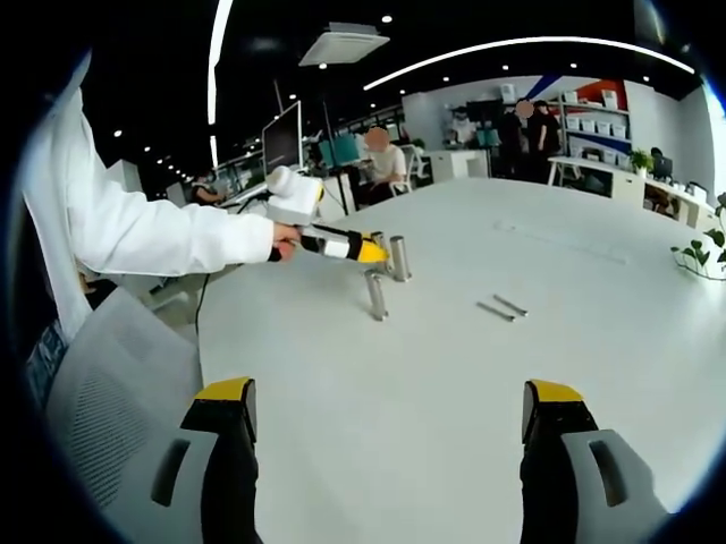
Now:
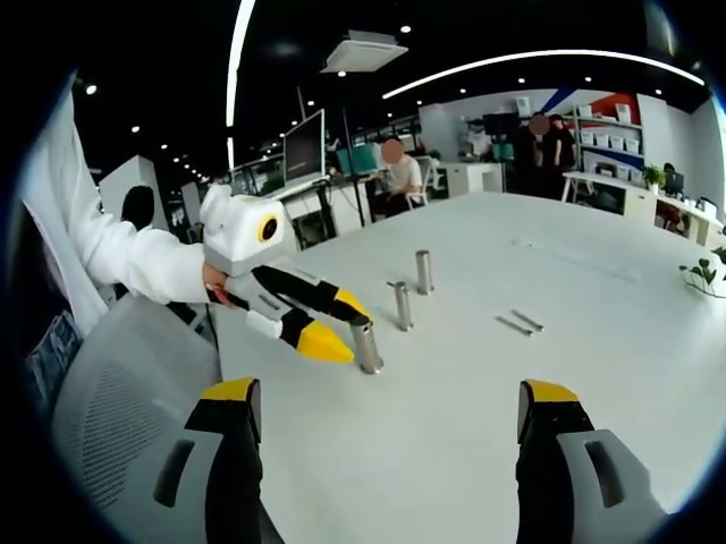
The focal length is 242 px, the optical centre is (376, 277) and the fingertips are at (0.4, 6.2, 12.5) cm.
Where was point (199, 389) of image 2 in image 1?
[181, 389]
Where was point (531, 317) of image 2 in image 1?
[514, 302]
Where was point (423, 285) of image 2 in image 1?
[399, 271]
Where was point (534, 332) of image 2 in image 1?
[517, 317]
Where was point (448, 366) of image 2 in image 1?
[426, 355]
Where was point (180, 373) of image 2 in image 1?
[163, 374]
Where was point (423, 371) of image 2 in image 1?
[401, 361]
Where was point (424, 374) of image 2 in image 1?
[402, 364]
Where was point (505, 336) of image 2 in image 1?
[487, 322]
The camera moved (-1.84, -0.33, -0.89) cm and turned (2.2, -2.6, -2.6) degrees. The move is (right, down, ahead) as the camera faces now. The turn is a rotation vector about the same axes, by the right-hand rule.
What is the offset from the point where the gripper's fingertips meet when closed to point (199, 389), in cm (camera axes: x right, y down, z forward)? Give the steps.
Match in image 1: (181, 389)
Lens distortion: too large to triangulate
Depth by eye ≈ 21.7 cm
Right of the camera ≈ -22.2 cm
Down from the camera ≈ 14.0 cm
Offset = (right, down, depth) - fingertips = (-22.2, 14.0, 21.7) - (0.4, 6.2, 12.5) = (-22.6, 7.8, 9.2) cm
Between the fingers? no
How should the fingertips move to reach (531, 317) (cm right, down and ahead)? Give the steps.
Match in image 1: (514, 302)
Lens distortion: too large to triangulate
Depth by eye ≈ 25.6 cm
Right of the camera ≈ 19.4 cm
Down from the camera ≈ 5.1 cm
Offset = (right, down, depth) - fingertips = (19.4, 5.1, 25.6) - (0.4, 6.2, 12.5) = (19.0, -1.1, 13.1) cm
Between the fingers? no
